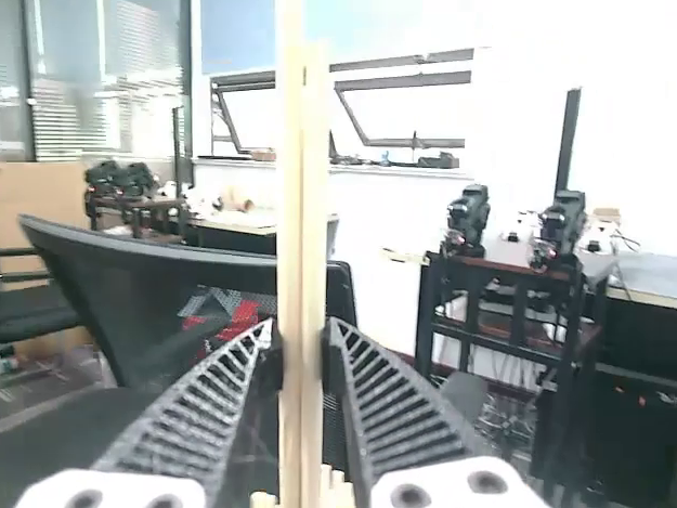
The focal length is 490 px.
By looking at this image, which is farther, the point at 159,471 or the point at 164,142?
the point at 164,142

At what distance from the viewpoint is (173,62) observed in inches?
112.70

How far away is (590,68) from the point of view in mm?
1673

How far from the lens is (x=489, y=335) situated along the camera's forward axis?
121.2cm

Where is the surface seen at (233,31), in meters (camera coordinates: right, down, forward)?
(-0.571, -1.208, 2.656)

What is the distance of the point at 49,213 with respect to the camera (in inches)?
81.03

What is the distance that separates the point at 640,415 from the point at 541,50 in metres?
1.241

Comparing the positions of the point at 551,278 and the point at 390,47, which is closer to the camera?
the point at 551,278

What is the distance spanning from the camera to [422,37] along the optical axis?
2067 mm

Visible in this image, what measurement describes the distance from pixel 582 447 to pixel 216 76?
96.91 inches

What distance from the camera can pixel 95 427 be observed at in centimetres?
57.1

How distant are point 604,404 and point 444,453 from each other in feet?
5.193

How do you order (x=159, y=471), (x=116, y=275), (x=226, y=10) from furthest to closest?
(x=226, y=10), (x=116, y=275), (x=159, y=471)

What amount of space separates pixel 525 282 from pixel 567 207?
189mm

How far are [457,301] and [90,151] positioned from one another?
7.182 feet

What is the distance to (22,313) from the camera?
180.3 centimetres

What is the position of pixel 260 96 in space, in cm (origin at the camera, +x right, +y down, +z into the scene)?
(-41.5, -83.7, 260.0)

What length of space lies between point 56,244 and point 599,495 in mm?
1604

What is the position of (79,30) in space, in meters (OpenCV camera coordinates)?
(-1.321, -1.139, 2.477)

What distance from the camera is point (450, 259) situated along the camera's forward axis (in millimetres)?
1219

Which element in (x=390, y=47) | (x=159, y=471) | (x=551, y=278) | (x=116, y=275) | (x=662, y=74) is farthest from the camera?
(x=390, y=47)

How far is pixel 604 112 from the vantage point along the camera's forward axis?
1.663 metres
